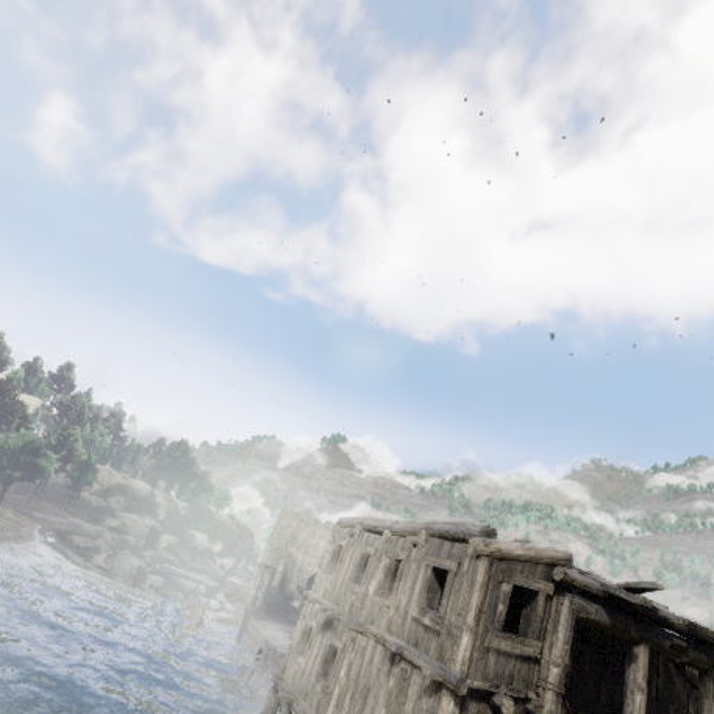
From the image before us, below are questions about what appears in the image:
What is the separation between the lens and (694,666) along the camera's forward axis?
1143cm

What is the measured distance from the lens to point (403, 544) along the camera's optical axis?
1332 cm

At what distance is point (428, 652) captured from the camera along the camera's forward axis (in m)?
10.3

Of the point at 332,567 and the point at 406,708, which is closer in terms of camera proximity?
the point at 406,708

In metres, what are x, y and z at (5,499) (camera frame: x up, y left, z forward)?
(-21.68, 52.19, 69.85)

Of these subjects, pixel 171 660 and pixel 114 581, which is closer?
pixel 171 660

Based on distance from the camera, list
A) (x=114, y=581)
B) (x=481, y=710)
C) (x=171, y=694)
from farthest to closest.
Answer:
(x=114, y=581) > (x=171, y=694) > (x=481, y=710)

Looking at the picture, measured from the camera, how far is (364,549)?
49.7 ft

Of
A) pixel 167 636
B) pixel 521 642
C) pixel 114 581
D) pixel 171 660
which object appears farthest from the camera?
pixel 114 581

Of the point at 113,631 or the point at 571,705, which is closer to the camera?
the point at 571,705

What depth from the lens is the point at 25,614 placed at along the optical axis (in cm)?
2944

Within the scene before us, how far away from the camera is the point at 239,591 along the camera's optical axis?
5836 centimetres

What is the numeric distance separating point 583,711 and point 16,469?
234 ft

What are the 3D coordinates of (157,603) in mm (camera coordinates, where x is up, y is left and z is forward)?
(-23413, 18722, 43985)

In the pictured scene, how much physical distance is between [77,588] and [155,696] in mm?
22664

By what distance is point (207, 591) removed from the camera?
63464mm

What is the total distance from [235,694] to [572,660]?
23.0m

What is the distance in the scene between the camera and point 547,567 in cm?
1085

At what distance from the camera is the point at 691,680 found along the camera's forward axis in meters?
13.8

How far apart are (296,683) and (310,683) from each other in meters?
1.10

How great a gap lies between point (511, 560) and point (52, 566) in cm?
4989

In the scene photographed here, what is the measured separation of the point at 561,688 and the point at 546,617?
4.24 feet

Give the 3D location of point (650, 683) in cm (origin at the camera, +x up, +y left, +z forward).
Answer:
(-904, -797, 1343)
